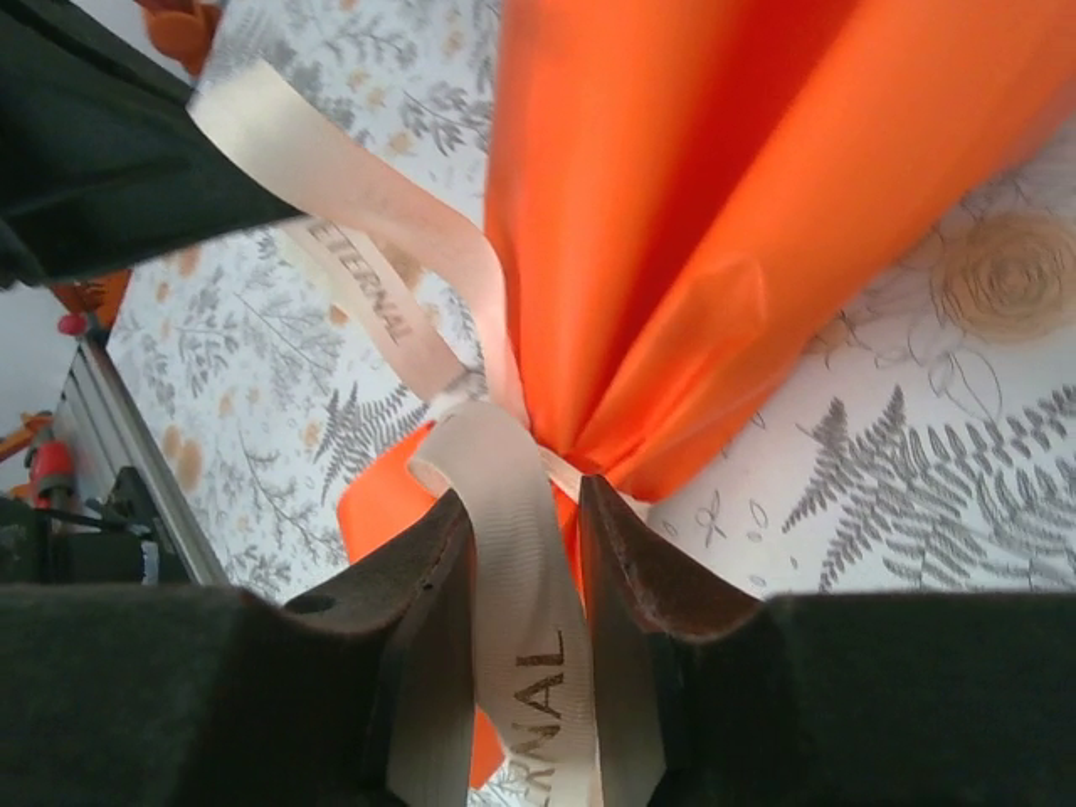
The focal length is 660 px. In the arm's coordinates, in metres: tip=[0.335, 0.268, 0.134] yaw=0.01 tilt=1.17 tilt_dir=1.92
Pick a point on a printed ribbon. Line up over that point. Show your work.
Printed ribbon: pixel (523, 589)
Spot straight below the gripper: (739, 499)
Error right in the image ≈ 0.009 m (as if seen from straight overhead; perspective puts the point's pixel left of the landing spot)
Error up in the image ≈ -0.021 m
Image right, in the arm's axes = (cos(yaw), sin(yaw)) = (cos(0.01), sin(0.01)) = (1.000, 0.010)
Image up, in the arm's axes = (-sin(yaw), cos(yaw)) = (-0.010, 1.000)
Move = error right × image right + error up × image up = 0.009 × (1.000, 0.010) + (-0.021) × (-0.010, 1.000) = (0.009, -0.021) m
New position = tip + move = (0.335, 0.268) + (0.009, -0.021) = (0.344, 0.247) m
Length of the move = √(0.009² + (-0.021)²) = 0.023 m
Lined up already (within 0.02 m)? 0.023 ≥ 0.02, so no
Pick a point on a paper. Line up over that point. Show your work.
Paper: pixel (706, 221)
Spot straight below the gripper: (739, 499)
Error right in the image ≈ 0.018 m (as if seen from straight overhead; perspective puts the point's pixel left of the landing spot)
Error up in the image ≈ 0.083 m
Image right, in the arm's axes = (cos(yaw), sin(yaw)) = (cos(0.01), sin(0.01)) = (1.000, 0.010)
Image up, in the arm's axes = (-sin(yaw), cos(yaw)) = (-0.010, 1.000)
Move = error right × image right + error up × image up = 0.018 × (1.000, 0.010) + 0.083 × (-0.010, 1.000) = (0.017, 0.083) m
New position = tip + move = (0.335, 0.268) + (0.017, 0.083) = (0.352, 0.351) m
Length of the move = √(0.017² + 0.083²) = 0.085 m
Lined up already (within 0.02 m)? 0.085 ≥ 0.02, so no
